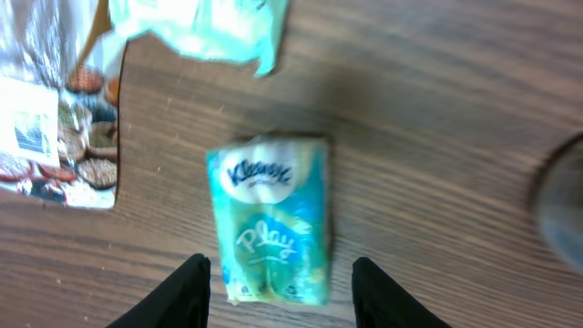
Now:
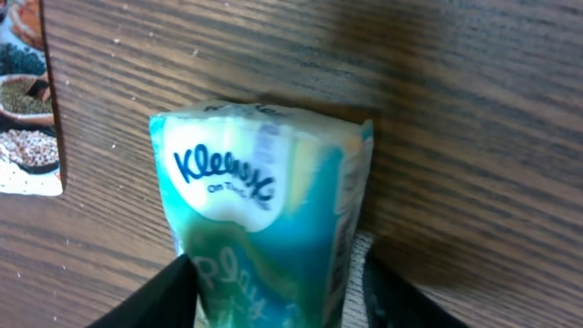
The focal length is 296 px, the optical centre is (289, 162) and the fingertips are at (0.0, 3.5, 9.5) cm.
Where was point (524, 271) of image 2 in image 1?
[421, 228]
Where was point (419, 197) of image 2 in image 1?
[357, 188]
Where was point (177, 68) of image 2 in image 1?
[209, 117]
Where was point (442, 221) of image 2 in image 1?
[371, 202]
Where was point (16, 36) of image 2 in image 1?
[105, 99]
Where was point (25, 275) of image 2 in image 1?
[65, 280]
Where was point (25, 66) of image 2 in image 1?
[106, 116]
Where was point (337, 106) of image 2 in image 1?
[308, 132]
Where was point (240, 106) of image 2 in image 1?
[262, 135]
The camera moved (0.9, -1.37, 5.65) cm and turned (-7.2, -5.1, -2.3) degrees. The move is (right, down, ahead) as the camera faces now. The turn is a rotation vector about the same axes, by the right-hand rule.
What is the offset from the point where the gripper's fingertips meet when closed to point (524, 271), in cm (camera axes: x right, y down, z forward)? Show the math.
In image 1: (421, 228)
Lens distortion: small
With the camera's turn undone = (421, 228) rotated by (7.2, 5.1, 2.3) degrees = (449, 198)
Shift in x = 449 - 524 = -75 px
Pixels from centre = 449 - 289 = 160 px
Depth = (focal length * move right - pixels from centre * move ahead) / shift = (296 * 0.9 - 160 * 5.65) / (-75) = (266.4 - 904) / (-75) = -637.6 / (-75) = 8.5 cm
Right of the camera = (x - centre x) * depth / focal length = (524 - 289) * 8.5 / 296 = 6.7 cm
Down from the camera = (y - centre y) * depth / focal length = (271 - 162) * 8.5 / 296 = 3.1 cm
Offset = (right, down, depth) - fingertips = (6.7, 3.1, 8.5) - (0.0, 3.5, 9.5) = (6.7, -0.4, -1.0) cm
Between the fingers? no
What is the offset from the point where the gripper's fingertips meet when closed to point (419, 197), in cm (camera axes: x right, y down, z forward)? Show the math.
In image 1: (357, 188)
Lens distortion: small
With the camera's turn undone = (357, 188) rotated by (7.2, 5.1, 2.3) degrees = (385, 154)
Shift in y = 154 - 197 = -43 px
Pixels from centre = 154 - 162 = -8 px
Depth = (focal length * move down - pixels from centre * move ahead) / shift = (296 * (-1.37) - (-8) * 5.65) / (-43) = (-405.52 - (-45.2)) / (-43) = -360.32 / (-43) = 8.4 cm
Right of the camera = (x - centre x) * depth / focal length = (419 - 289) * 8.4 / 296 = 3.7 cm
Down from the camera = (y - centre y) * depth / focal length = (197 - 162) * 8.4 / 296 = 1.0 cm
Offset = (right, down, depth) - fingertips = (3.7, 1.0, 8.4) - (0.0, 3.5, 9.5) = (3.7, -2.5, -1.1) cm
Between the fingers? no
